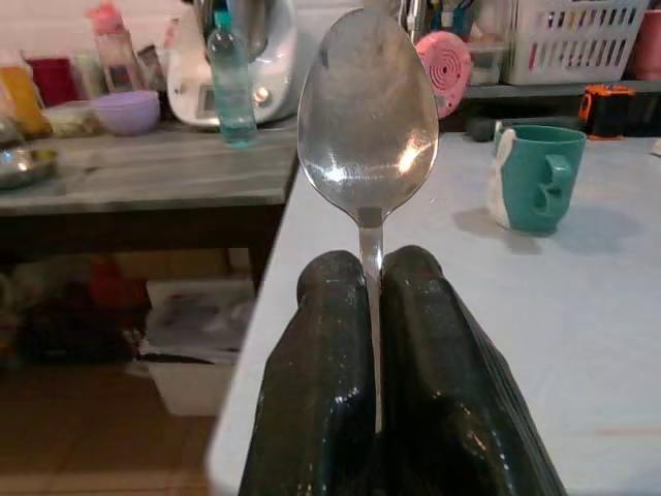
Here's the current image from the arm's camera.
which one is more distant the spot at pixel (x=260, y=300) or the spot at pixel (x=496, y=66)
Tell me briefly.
Probably the spot at pixel (x=496, y=66).

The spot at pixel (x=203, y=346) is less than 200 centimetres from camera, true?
yes

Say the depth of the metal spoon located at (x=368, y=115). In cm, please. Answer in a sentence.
It's about 12.3 centimetres away.

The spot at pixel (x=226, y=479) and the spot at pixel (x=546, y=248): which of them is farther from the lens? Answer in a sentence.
I'd go with the spot at pixel (x=546, y=248).

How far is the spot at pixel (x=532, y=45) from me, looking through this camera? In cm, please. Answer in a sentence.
Its depth is about 77.1 centimetres.

